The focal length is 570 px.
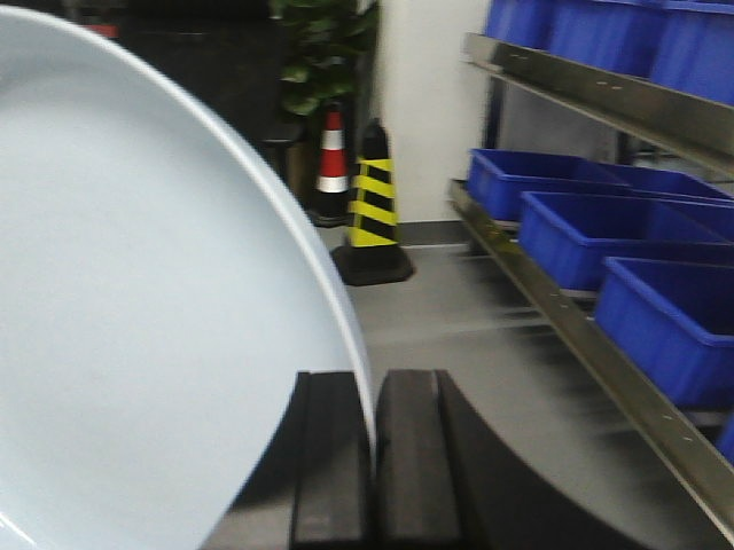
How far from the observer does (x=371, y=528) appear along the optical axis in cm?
7.7

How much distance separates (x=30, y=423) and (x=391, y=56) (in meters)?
2.25

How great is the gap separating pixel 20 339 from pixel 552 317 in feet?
4.85

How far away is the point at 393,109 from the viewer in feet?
7.40

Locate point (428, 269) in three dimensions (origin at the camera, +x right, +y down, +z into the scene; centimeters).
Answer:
(25.6, 6.2, 231.3)

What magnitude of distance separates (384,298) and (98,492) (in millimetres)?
1959

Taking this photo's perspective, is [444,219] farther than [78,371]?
Yes

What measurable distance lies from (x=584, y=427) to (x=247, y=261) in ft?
5.28

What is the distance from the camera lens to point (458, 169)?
7.744 feet

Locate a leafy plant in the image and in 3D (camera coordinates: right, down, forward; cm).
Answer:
(321,57), at (-19.1, -85.9, 248.8)

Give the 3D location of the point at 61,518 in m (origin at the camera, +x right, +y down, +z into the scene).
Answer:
(-0.089, 0.077, 0.167)

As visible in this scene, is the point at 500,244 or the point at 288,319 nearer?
the point at 288,319

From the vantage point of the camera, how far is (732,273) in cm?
139.0

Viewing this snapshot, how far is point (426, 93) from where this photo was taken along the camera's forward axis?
221.9cm

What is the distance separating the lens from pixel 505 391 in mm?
1666

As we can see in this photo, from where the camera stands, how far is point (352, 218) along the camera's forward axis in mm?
2193

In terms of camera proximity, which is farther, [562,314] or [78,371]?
[562,314]

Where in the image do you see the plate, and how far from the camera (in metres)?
(139, 321), 0.157 metres

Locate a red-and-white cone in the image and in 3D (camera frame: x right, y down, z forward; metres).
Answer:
(333, 155), at (-0.146, -0.448, 2.560)

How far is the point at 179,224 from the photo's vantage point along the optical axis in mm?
147
